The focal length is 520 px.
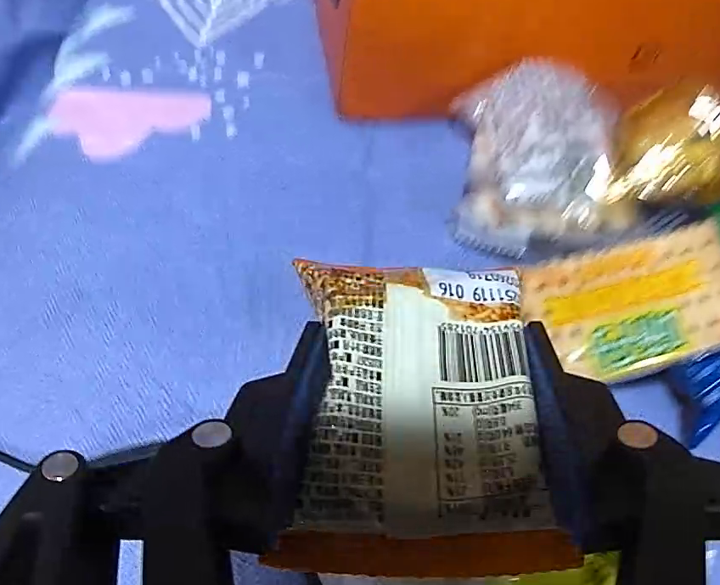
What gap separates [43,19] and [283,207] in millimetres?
281

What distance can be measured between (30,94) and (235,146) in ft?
0.81

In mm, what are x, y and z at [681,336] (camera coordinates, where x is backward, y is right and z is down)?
(-153, 107, 19)

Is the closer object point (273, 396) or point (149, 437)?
point (273, 396)

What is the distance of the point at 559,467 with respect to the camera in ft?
0.26

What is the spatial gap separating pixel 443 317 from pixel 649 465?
59 mm

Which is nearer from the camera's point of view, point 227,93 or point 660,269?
point 660,269

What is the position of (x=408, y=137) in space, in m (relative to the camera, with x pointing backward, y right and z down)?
(-0.243, 0.023, -0.074)

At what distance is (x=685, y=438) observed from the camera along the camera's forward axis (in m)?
0.18

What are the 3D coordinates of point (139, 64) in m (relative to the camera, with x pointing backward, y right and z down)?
(-0.254, -0.127, -0.120)

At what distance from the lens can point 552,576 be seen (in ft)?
0.43

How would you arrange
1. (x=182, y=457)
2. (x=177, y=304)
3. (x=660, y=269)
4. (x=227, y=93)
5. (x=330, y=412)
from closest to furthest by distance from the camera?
(x=182, y=457)
(x=330, y=412)
(x=660, y=269)
(x=177, y=304)
(x=227, y=93)

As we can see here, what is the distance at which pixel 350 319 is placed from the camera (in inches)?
4.52

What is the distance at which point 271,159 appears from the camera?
228 mm

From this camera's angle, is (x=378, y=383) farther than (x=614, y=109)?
No

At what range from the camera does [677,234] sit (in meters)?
0.16

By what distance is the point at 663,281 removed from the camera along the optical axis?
0.527 feet

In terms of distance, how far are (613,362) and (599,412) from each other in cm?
8.6

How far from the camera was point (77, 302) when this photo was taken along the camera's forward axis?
0.606 feet

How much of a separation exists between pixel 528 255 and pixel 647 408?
81 mm

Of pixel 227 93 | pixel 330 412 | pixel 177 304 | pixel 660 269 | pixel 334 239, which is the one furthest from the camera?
pixel 227 93

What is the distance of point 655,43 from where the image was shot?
217mm
